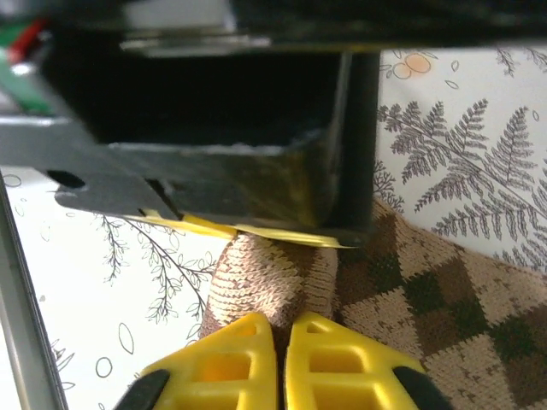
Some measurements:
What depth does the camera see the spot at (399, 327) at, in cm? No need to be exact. 11 centimeters
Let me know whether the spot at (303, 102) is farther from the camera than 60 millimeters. no
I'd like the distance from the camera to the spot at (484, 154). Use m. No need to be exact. 0.14 meters
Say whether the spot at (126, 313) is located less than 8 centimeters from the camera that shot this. no
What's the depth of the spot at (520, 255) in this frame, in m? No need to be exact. 0.13 meters
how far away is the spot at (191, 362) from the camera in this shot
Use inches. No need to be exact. 3 inches
